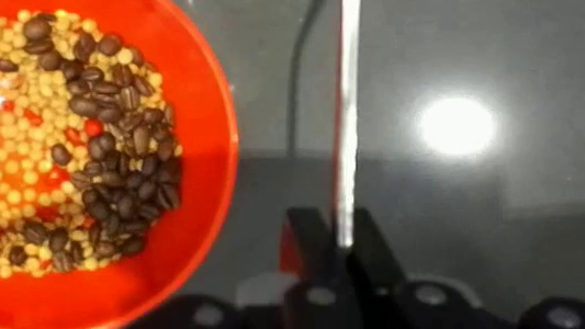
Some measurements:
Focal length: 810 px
As far as I can tell, the spot at pixel (x=317, y=284) is 132 millimeters from the camera.
As far as I can tell, the spot at pixel (x=216, y=13) is 338 millimeters from the camera.
As far as I can tell, the spot at pixel (x=577, y=45) is 383 millimeters from the camera.
As far as I can tell, the spot at pixel (x=49, y=225) is 318 millimeters from the camera.
As far as I can tell, the spot at pixel (x=239, y=30) is 341 millimeters from the camera.
